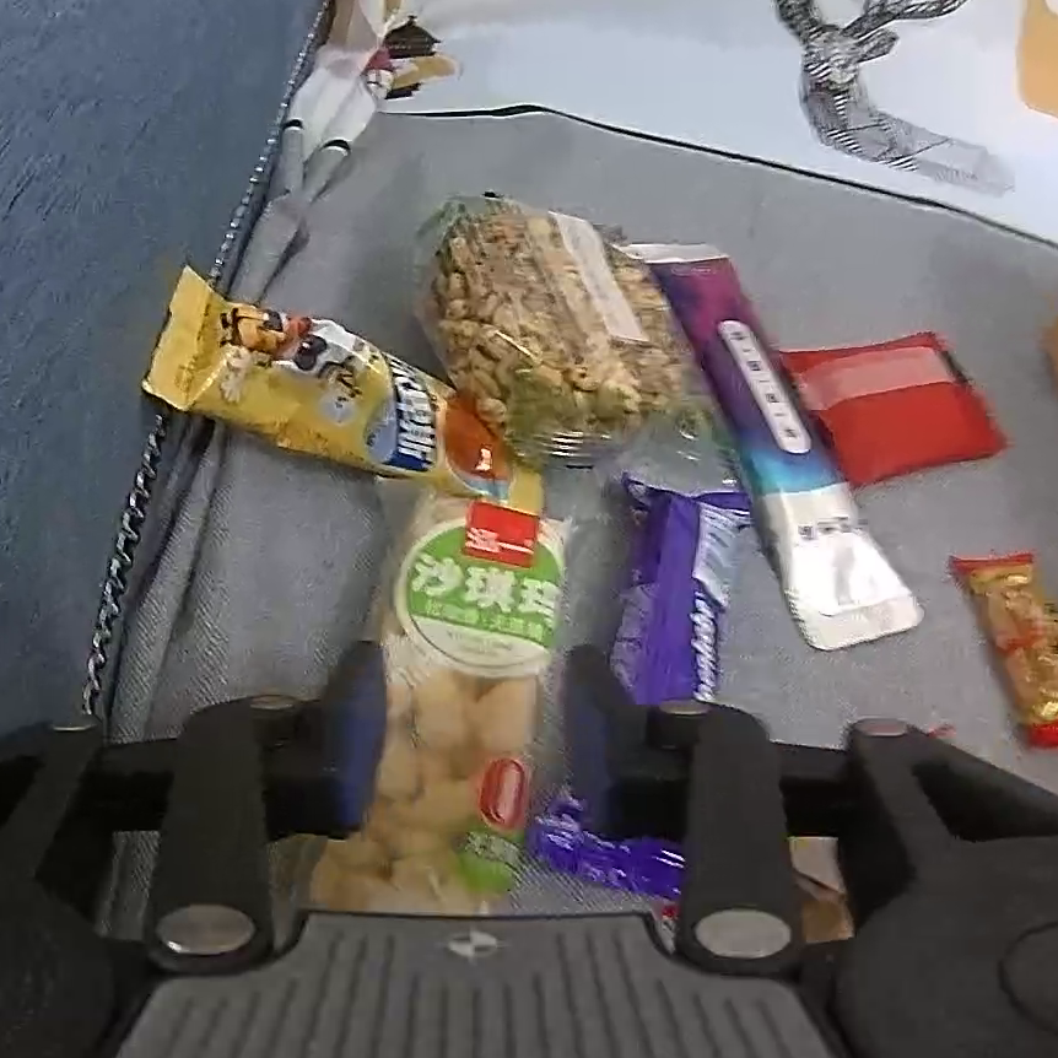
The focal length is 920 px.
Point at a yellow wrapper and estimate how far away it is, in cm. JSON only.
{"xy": [309, 387], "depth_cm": 23.3}
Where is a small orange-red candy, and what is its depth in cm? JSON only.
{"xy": [1027, 651], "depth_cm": 23.2}
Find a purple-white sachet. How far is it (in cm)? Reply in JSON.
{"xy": [788, 448], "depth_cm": 27.0}
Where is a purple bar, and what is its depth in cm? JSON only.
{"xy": [684, 595], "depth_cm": 21.7}
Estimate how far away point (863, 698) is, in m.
0.23
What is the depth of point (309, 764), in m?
0.10
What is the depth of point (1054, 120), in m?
0.45
